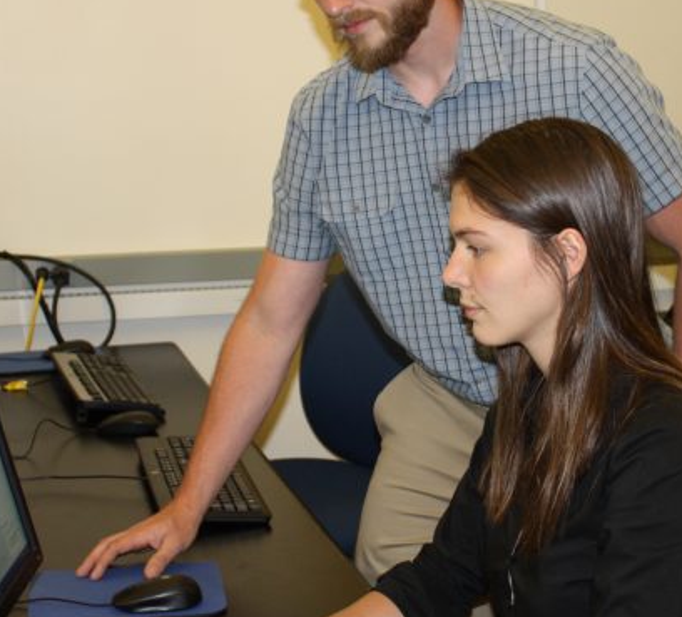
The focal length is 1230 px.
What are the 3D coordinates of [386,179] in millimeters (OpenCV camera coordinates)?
(79, -222, 2113)

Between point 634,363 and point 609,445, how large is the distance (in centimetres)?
10

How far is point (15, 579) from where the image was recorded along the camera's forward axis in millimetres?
1369

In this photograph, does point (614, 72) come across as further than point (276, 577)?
Yes

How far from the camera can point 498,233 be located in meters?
1.35

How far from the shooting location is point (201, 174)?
3.19 metres

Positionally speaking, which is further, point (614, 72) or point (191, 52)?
point (191, 52)

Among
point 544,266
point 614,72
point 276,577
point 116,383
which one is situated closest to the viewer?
point 544,266

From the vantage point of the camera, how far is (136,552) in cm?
167

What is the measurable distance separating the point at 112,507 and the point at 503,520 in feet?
2.26

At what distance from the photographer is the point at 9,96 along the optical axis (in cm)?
301

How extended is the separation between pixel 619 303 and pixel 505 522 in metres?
0.30

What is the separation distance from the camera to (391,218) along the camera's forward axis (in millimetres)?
2124

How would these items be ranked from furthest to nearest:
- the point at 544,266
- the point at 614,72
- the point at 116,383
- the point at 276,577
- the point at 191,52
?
the point at 191,52
the point at 116,383
the point at 614,72
the point at 276,577
the point at 544,266

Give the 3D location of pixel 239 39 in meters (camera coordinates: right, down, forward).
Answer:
(-0.26, -0.70, 3.15)

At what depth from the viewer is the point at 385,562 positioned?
6.83 feet

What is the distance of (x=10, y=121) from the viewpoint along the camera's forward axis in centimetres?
302

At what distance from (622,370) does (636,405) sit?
1.9 inches

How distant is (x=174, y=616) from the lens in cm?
146

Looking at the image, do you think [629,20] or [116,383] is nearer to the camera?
[116,383]

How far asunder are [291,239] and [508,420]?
0.74 m

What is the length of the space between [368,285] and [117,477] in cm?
56

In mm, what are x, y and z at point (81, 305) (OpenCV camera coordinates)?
(-670, -8, 3135)
